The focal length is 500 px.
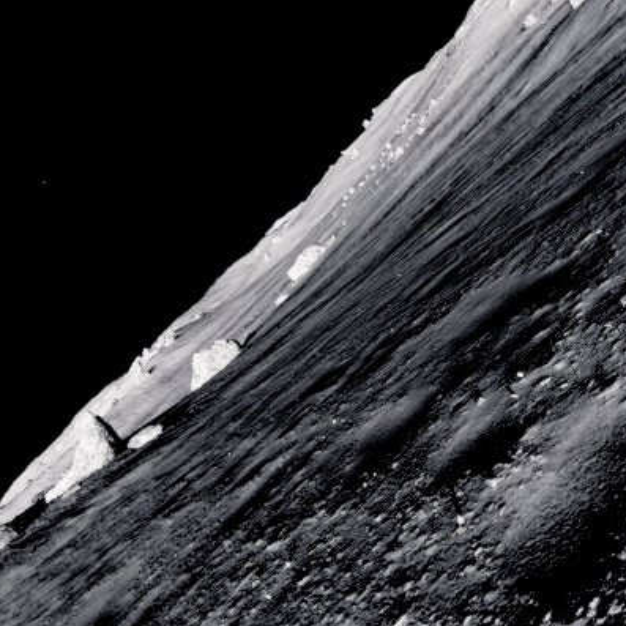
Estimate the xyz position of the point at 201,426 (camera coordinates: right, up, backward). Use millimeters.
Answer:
(-3278, -3373, -15235)

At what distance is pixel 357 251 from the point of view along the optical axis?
37.1 m

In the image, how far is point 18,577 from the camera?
13129mm

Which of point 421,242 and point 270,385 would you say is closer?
point 270,385

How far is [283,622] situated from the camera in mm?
2978

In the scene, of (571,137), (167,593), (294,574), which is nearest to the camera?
(294,574)

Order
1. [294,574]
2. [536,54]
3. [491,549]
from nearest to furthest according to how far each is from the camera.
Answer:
[491,549] → [294,574] → [536,54]

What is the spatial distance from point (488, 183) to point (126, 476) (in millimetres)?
13825

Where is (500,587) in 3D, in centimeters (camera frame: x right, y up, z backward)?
(76, -110, -198)

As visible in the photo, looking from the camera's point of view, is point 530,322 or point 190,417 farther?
point 190,417

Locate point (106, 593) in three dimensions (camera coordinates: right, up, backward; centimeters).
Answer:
(-265, -364, -671)

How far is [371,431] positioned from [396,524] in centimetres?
158

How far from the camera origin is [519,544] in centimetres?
208

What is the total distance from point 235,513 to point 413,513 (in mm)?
3128

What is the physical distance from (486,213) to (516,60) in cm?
5965

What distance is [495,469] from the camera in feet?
8.65

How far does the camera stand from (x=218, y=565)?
4561 mm

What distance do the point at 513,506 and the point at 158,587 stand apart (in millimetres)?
4396

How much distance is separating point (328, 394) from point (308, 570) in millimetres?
3623

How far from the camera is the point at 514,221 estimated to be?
7476mm

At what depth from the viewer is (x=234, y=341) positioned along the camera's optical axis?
47.3 metres

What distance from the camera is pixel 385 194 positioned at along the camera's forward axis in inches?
2552

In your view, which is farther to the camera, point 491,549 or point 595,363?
point 595,363
